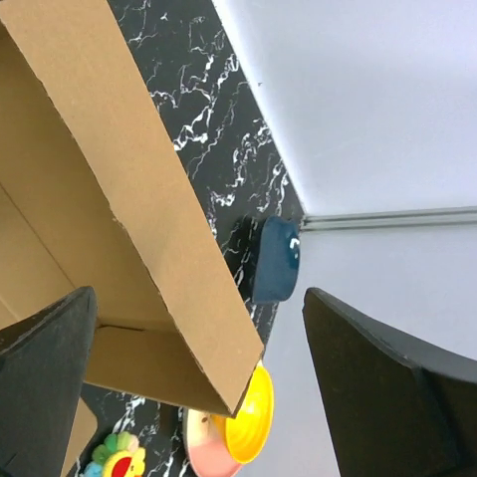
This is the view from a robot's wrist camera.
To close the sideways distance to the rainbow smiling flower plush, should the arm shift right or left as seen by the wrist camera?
left

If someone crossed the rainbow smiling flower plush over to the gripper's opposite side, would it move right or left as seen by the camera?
right

